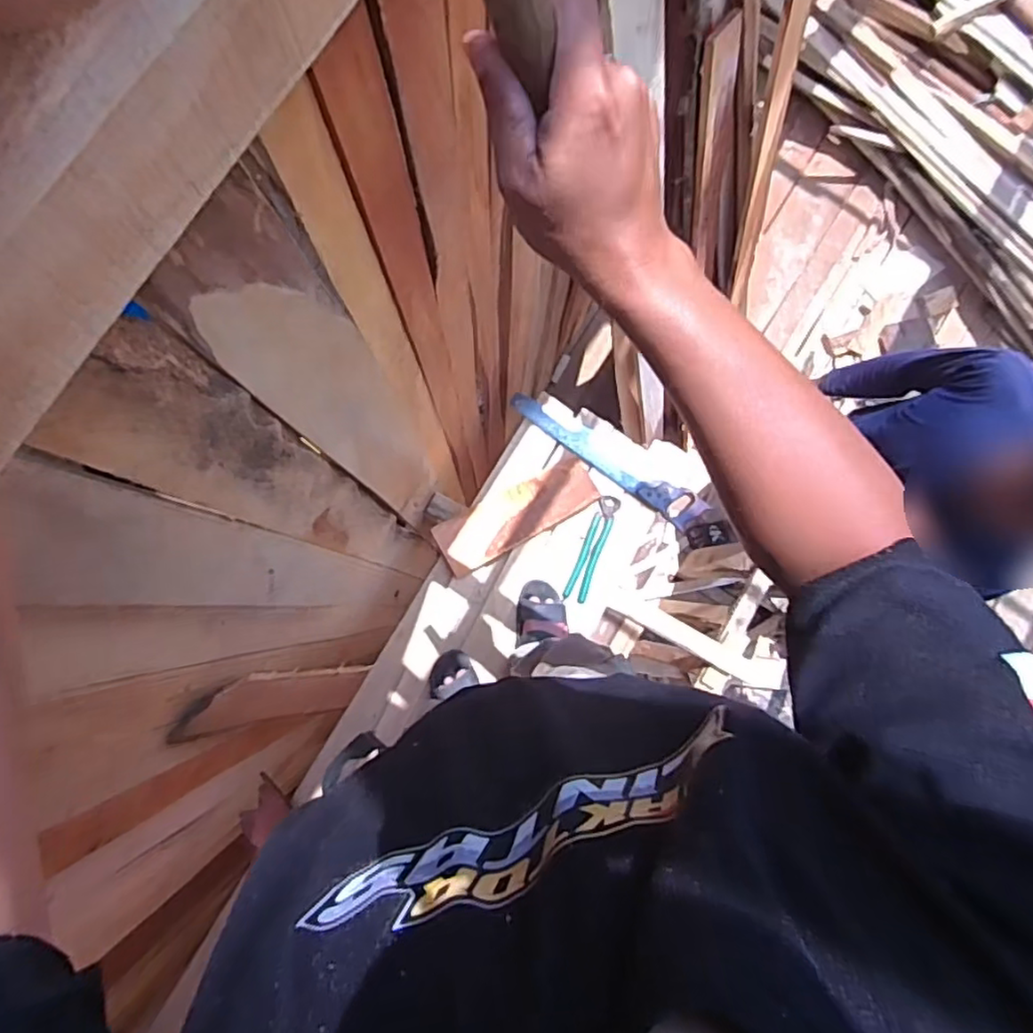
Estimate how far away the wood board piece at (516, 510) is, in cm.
145.0
